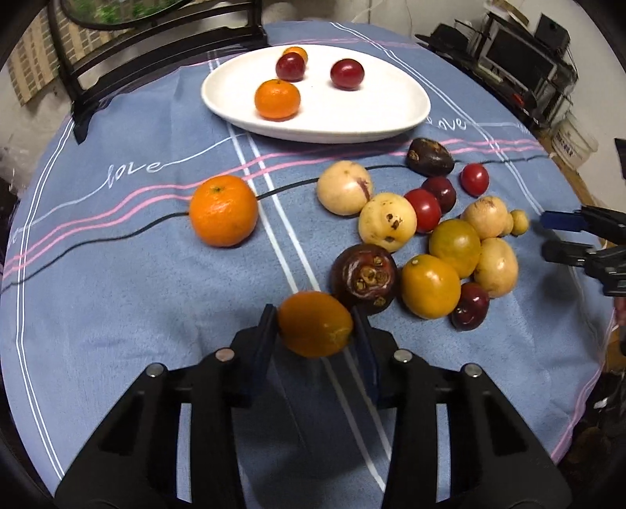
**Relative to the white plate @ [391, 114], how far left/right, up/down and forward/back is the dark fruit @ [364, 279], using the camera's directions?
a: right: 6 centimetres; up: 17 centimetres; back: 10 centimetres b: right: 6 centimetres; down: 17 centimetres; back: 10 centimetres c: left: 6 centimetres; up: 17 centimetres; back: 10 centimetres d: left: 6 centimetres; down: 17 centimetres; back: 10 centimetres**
d

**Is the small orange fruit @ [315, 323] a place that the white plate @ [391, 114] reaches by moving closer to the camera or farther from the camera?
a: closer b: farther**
a

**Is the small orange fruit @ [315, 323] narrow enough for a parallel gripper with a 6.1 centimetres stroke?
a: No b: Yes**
b

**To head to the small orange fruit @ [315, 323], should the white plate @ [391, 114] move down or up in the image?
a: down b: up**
a

